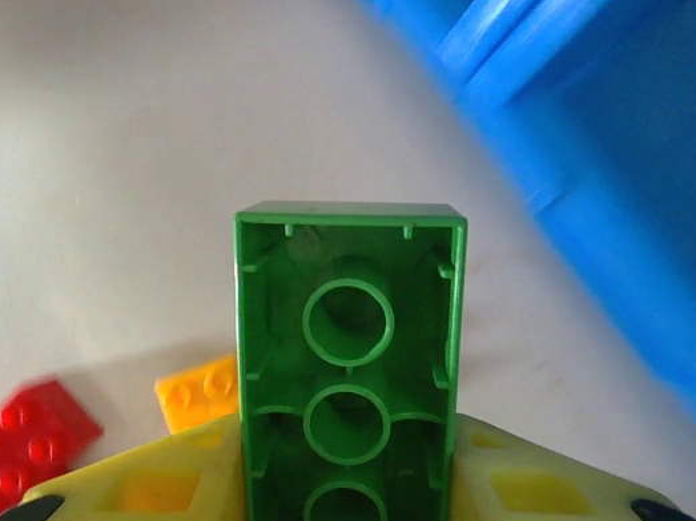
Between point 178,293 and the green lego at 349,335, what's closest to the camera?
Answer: That would be the green lego at 349,335.
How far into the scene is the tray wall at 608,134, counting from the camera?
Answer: Approximately 0.193 m.
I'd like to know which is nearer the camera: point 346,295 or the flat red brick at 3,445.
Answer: Point 346,295, by the look of it.
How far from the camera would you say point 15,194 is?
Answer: That's 0.211 m.
